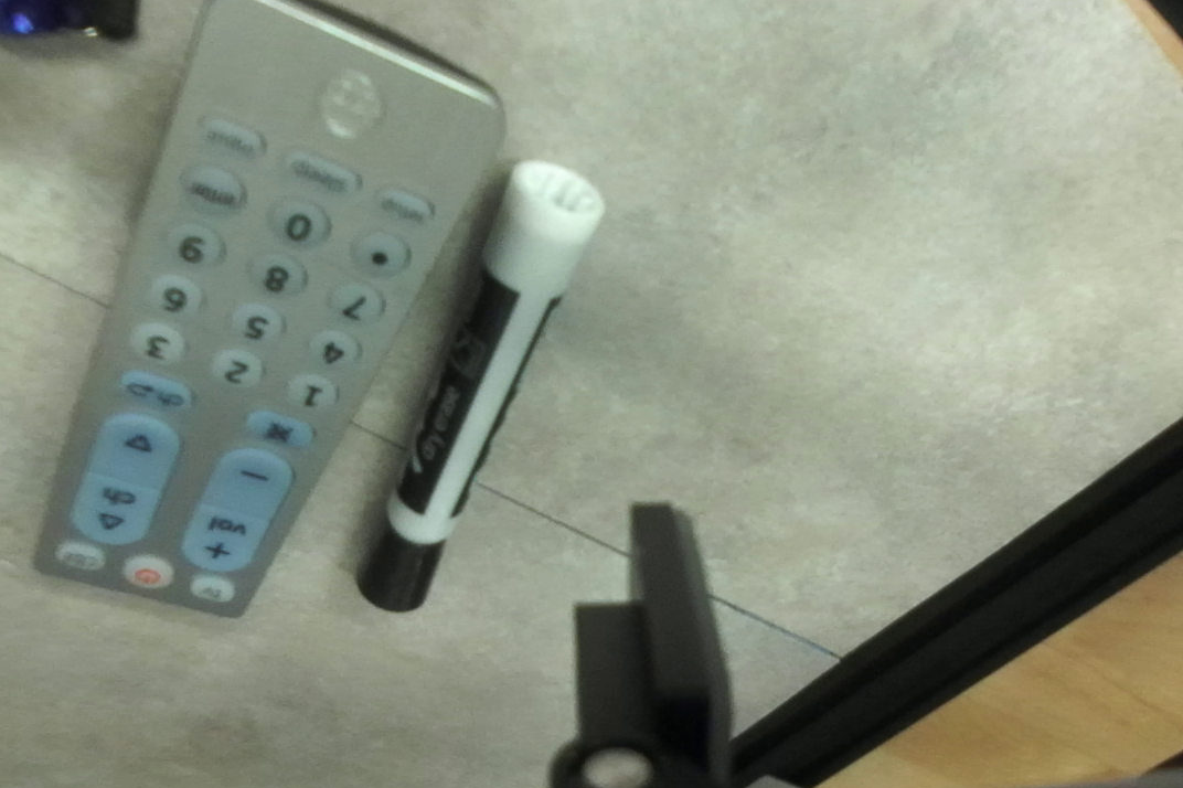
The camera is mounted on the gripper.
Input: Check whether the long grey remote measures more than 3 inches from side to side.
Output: no
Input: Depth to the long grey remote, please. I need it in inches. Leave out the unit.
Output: 7.4
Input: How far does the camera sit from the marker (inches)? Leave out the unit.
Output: 8.5
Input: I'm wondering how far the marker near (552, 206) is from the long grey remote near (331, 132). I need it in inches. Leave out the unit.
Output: 1.7
